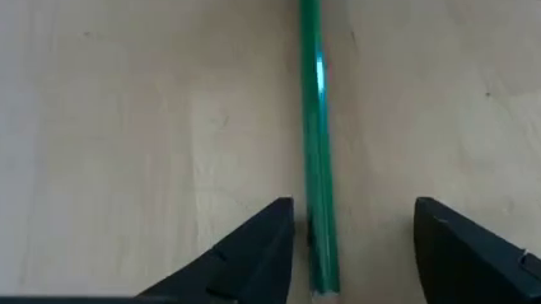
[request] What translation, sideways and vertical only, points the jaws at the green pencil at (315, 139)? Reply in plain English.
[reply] The offset is 10 mm to the left and 16 mm up.
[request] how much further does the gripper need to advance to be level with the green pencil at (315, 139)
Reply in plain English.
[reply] Around 15 mm forward.
